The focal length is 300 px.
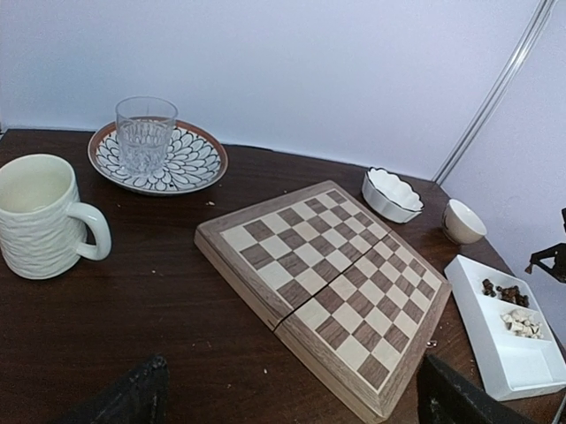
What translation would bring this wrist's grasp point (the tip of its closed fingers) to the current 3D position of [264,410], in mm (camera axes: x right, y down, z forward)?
(-24, 113, 132)

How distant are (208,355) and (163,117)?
306 mm

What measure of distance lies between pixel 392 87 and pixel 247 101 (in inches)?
13.33

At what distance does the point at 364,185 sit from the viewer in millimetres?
573

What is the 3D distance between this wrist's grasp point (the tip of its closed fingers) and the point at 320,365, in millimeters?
188

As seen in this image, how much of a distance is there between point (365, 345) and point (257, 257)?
5.99 inches

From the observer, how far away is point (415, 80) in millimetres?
621

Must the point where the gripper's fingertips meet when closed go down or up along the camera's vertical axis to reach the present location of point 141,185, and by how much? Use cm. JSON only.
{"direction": "up", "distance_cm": 10.1}

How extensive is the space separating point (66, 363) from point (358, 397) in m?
0.26

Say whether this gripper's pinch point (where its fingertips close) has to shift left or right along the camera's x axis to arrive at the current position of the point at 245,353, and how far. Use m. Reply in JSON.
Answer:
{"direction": "left", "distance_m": 0.044}

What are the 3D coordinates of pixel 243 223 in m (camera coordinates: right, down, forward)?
(-0.058, 0.003, 0.359)

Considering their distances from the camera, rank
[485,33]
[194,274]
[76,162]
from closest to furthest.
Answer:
[194,274] → [76,162] → [485,33]

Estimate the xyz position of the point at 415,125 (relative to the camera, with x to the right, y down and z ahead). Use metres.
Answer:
(0.333, -0.256, 0.726)

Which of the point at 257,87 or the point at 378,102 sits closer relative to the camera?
the point at 257,87

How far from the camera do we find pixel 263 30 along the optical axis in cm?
44.1

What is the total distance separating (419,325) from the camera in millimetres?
342

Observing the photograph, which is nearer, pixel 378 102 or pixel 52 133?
pixel 52 133

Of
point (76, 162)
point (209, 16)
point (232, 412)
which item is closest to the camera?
point (232, 412)

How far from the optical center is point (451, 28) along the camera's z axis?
538 mm

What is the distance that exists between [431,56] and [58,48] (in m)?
0.76

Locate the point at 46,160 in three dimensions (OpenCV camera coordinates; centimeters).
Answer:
(-24.5, -6.1, 22.5)

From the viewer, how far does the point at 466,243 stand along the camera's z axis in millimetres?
586

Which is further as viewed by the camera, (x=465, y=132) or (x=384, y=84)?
(x=465, y=132)

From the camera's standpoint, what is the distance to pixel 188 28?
0.40 metres

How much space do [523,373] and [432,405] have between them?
50.5 cm

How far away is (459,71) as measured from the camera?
635 millimetres

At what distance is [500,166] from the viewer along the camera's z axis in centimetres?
73.9
